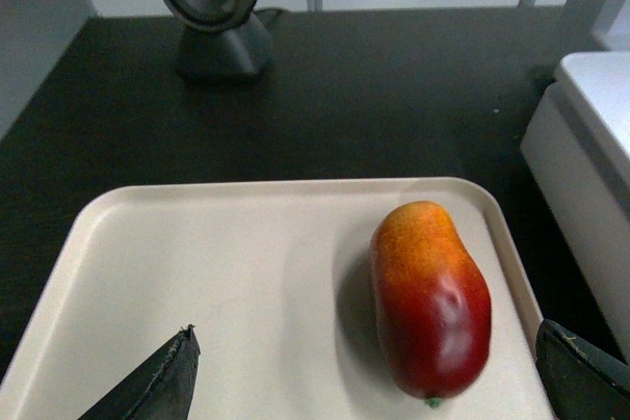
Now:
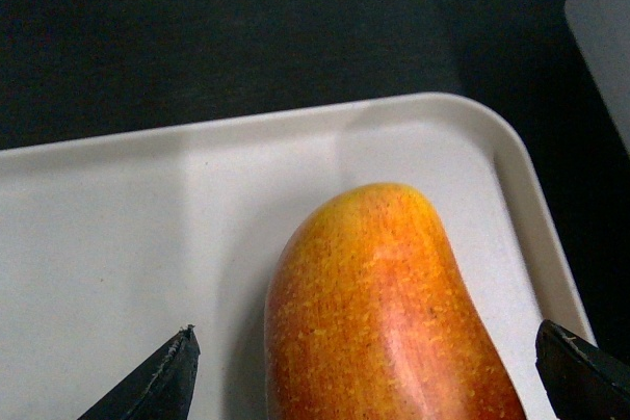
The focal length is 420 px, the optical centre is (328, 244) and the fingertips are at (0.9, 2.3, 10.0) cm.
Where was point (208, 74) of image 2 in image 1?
[331, 162]
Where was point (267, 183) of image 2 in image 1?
[362, 212]
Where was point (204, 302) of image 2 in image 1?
[326, 263]
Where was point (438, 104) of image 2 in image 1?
[454, 183]
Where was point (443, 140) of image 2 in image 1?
[456, 201]
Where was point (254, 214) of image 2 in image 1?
[354, 225]
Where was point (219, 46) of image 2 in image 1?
[337, 151]
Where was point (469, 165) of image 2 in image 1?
[470, 215]
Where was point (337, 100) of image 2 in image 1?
[400, 176]
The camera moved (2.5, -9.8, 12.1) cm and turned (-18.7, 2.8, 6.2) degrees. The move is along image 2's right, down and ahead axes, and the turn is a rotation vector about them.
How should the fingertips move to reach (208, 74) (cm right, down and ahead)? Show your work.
Same point in image 1: (331, 162)
Lens distortion: small
With the camera's turn undone = (331, 162) rotated by (18.7, -2.8, -6.2) degrees = (291, 5)
Disparity in x = 291 − 208 = 83 px
Pixels from centre = 291 − 328 = -37 px
Depth = (focal length × move right − pixels from centre × move ahead) ÷ disparity = (420 × 2.5 − (-37) × 12.1) ÷ 83 = (1050 − (-447.7)) ÷ 83 = 1497.7 ÷ 83 = 18.0 cm
Right of the camera = (x − centre x) × depth ÷ focal length = (208 − 328) × 18.0 ÷ 420 = -5.1 cm
Down from the camera = (y − centre y) × depth ÷ focal length = (74 − 244) × 18.0 ÷ 420 = -7.3 cm
Offset = (right, down, depth) − fingertips = (-5.1, -7.3, 18.0) − (0.9, 2.3, 10.0) = (-6.0, -9.6, 8.0) cm
If I closed now, would that point be between the fingertips? no
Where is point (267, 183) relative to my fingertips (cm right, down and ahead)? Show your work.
Same point in image 1: (362, 212)
Lens distortion: small
With the camera's turn undone = (362, 212) rotated by (18.7, -2.8, -6.2) degrees = (331, 63)
Disparity in y = 63 − 183 = -120 px
Pixels from centre = 63 − 244 = -181 px
Depth = (focal length × move down − pixels from centre × move ahead) ÷ disparity = (420 × (-9.8) − (-181) × 12.1) ÷ (-120) = (-4116 − (-2190.1)) ÷ (-120) = -1925.9 ÷ (-120) = 16.0 cm
Right of the camera = (x − centre x) × depth ÷ focal length = (267 − 328) × 16.0 ÷ 420 = -2.3 cm
Down from the camera = (y − centre y) × depth ÷ focal length = (183 − 244) × 16.0 ÷ 420 = -2.3 cm
Offset = (right, down, depth) − fingertips = (-2.3, -2.3, 16.0) − (0.9, 2.3, 10.0) = (-3.2, -4.6, 6.0) cm
If I closed now, would that point be between the fingertips? no
